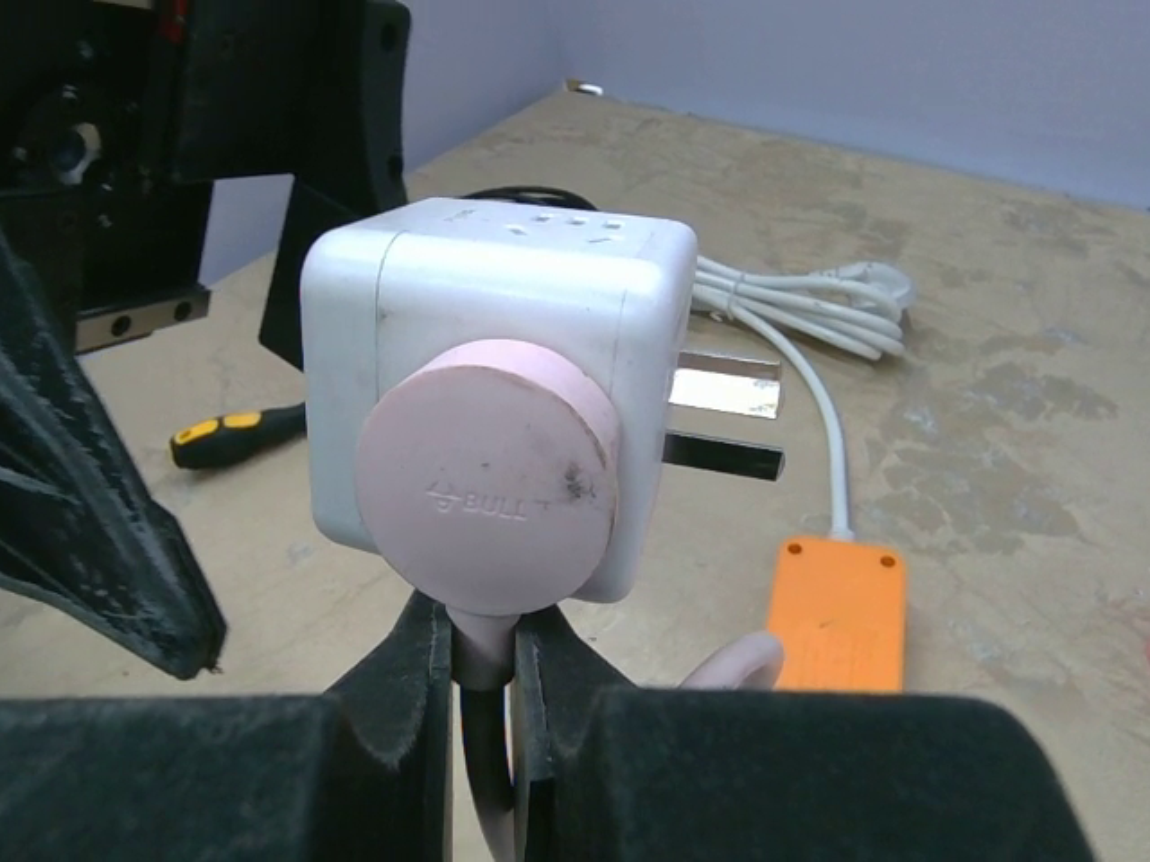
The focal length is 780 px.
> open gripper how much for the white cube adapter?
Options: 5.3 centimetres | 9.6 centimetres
5.3 centimetres
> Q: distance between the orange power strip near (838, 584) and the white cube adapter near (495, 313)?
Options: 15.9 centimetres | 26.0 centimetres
26.0 centimetres
